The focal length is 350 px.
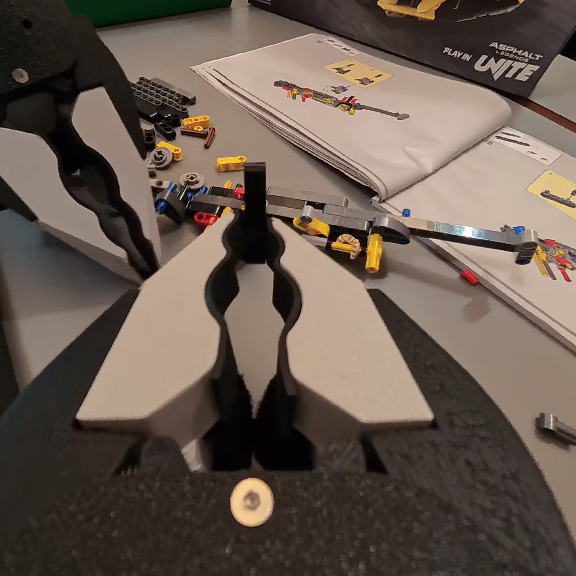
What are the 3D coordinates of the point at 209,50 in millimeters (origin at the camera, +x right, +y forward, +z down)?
(-93, 381, -277)

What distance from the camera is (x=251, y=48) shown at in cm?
39.4

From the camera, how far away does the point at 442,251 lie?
0.246 metres

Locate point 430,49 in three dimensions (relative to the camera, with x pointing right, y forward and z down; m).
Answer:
(0.161, 0.399, -0.276)

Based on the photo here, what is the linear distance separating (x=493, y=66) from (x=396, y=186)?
0.245 meters

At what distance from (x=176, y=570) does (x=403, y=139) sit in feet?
1.051

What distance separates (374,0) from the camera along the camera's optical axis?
1.291ft

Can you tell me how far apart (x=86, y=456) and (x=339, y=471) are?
0.136 ft

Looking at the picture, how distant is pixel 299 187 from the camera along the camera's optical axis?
0.269m

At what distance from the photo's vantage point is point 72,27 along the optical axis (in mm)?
146

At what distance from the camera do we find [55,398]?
0.218 ft

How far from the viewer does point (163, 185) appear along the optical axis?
24.2 centimetres

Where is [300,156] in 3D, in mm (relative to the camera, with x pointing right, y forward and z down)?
(9, 290, -112)

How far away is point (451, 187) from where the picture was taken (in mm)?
283

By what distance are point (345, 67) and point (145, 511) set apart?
0.448 meters

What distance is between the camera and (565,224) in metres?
0.275
